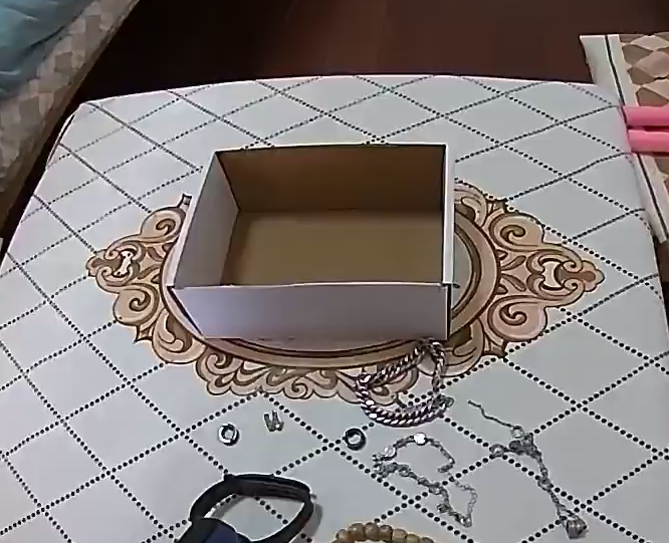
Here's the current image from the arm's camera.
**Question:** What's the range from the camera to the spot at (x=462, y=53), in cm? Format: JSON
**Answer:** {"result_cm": 132.3}

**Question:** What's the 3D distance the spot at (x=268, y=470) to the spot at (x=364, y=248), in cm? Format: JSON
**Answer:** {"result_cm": 18.0}

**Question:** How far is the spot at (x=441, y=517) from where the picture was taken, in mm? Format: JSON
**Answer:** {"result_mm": 353}

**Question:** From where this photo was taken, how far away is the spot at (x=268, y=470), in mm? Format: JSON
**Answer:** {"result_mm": 388}

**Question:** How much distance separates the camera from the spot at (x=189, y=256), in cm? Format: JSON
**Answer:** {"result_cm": 41.9}

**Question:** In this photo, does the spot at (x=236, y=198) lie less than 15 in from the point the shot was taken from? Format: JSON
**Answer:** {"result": false}

